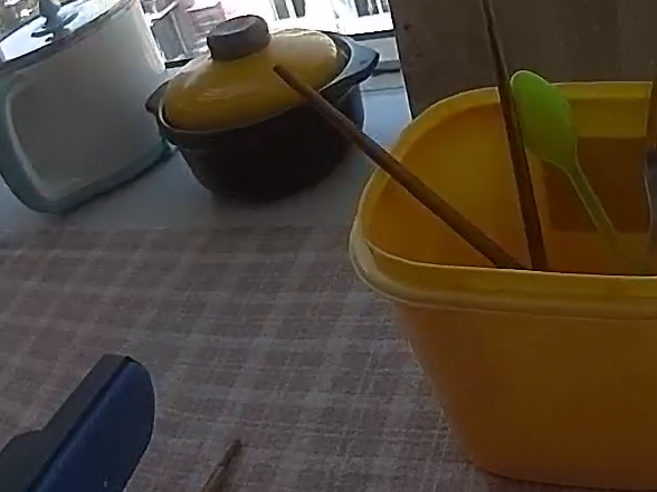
To end up at the green plastic spoon at 546,123, does the yellow lid at 230,87 have to move farther from the camera or closer to it?
Closer
Which side is the yellow lid at 230,87 on compared to the green plastic spoon at 546,123 in the image, right or left?
Left
The direction from the yellow tub at 578,374 to the rice cooker at 68,123 in the image: down or up?
Up
So to get the yellow tub at 578,374 to the rice cooker at 68,123, are we moving it closer to the camera or farther from the camera?
Farther
To reach the rice cooker at 68,123, which way would the yellow tub at 578,374 need to slide across the image, right or left?
Left
